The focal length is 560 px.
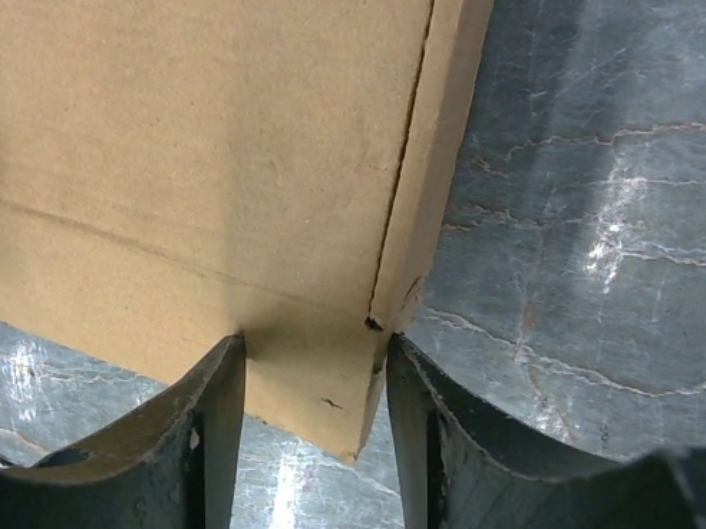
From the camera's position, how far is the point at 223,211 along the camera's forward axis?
0.438 feet

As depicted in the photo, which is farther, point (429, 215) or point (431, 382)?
point (429, 215)

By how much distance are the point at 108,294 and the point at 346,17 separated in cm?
9.9

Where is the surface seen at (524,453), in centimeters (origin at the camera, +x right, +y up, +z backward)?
(2.3, -2.5, -7.5)

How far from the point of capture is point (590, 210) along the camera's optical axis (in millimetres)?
156

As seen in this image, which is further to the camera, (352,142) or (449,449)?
(352,142)

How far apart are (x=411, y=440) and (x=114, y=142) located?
101mm

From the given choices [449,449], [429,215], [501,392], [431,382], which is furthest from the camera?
[501,392]

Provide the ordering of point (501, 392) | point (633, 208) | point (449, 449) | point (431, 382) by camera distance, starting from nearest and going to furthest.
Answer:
point (449, 449) < point (431, 382) < point (633, 208) < point (501, 392)

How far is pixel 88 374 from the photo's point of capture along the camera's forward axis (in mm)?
234

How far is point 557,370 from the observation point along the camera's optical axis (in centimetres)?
17.0

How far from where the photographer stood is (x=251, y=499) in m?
0.221

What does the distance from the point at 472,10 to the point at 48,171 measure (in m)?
0.114

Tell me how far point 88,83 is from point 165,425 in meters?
0.093

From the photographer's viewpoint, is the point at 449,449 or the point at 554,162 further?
the point at 554,162

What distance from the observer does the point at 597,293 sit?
0.161 metres

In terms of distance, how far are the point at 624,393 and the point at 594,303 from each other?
2.9 centimetres

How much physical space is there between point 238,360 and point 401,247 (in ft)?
0.153

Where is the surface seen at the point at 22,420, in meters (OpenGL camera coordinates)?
(-0.159, -0.075, -0.257)

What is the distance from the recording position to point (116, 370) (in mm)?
228

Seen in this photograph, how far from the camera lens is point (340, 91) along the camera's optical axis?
11.6 centimetres

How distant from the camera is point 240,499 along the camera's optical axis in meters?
0.223

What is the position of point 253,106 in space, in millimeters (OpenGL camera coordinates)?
(-22, 35, -124)
